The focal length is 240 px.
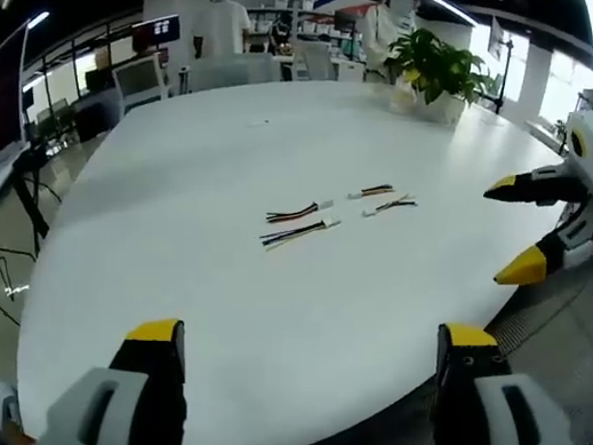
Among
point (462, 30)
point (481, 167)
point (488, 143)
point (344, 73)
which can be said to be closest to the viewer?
point (481, 167)

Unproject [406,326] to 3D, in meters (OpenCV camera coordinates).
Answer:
(0.100, 0.099, 0.193)

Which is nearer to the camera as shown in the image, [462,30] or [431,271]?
[431,271]

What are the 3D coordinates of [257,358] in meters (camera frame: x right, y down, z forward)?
(-0.034, 0.112, 0.175)

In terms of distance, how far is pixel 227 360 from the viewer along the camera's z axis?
172mm

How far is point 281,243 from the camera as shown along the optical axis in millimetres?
274

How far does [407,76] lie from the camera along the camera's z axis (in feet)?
1.98

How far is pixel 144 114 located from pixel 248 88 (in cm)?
47.2

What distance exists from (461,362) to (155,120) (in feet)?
2.90

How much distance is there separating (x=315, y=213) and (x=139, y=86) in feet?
7.44

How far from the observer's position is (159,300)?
0.687 ft

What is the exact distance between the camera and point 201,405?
0.456ft

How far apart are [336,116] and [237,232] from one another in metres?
0.51

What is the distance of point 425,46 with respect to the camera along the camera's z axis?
529mm

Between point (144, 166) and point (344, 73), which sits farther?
point (344, 73)

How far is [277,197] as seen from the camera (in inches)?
13.32

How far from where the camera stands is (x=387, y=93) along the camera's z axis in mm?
730

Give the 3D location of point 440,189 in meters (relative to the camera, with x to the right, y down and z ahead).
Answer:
(0.253, -0.057, 0.367)

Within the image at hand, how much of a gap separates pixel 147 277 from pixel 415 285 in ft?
0.96

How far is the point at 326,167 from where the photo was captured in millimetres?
404

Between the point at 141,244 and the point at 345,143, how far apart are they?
0.42 m

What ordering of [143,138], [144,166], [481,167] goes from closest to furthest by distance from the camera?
[144,166], [481,167], [143,138]

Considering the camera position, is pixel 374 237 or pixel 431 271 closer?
pixel 431 271
